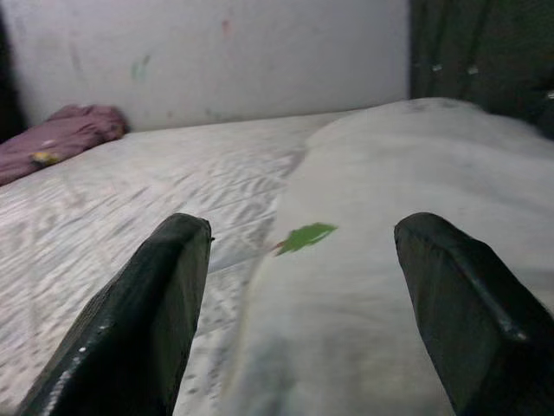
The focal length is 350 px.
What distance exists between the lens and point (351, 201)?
278 mm

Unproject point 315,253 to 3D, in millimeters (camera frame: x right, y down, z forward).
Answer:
(26, 34, 246)

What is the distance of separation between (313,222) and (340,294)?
78mm

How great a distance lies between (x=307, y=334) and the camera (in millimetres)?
216

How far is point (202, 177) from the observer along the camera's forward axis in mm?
868

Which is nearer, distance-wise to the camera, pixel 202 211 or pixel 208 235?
pixel 208 235

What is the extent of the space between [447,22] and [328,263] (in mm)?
816

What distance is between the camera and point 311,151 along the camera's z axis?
1.492 feet

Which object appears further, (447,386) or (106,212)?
(106,212)

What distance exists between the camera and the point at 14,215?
0.810 m

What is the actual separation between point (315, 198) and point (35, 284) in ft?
1.473

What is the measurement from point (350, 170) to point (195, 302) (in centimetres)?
26.2

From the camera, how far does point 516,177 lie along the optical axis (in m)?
0.239

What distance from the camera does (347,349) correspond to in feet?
0.665

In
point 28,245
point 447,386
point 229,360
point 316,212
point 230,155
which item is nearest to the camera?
point 447,386

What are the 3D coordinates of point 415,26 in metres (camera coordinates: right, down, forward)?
(0.446, -0.576, 1.136)

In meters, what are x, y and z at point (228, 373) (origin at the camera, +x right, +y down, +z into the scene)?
(-0.046, 0.157, 0.326)

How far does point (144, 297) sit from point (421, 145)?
0.302 metres

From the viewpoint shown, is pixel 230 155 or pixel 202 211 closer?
pixel 202 211

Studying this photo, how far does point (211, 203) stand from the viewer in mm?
708

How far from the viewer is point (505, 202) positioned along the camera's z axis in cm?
22.2

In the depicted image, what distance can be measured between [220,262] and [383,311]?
333 millimetres

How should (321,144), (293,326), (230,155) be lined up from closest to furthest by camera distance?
(293,326) → (321,144) → (230,155)
